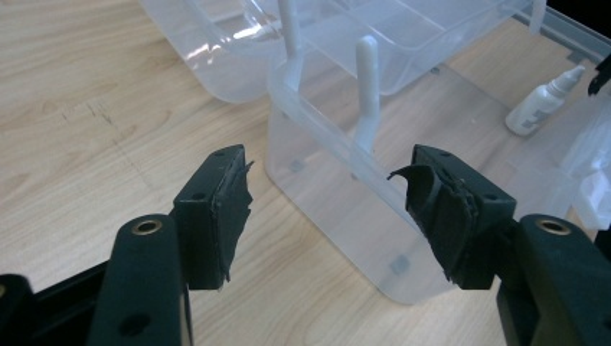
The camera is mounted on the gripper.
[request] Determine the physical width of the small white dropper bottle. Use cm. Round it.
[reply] 3 cm
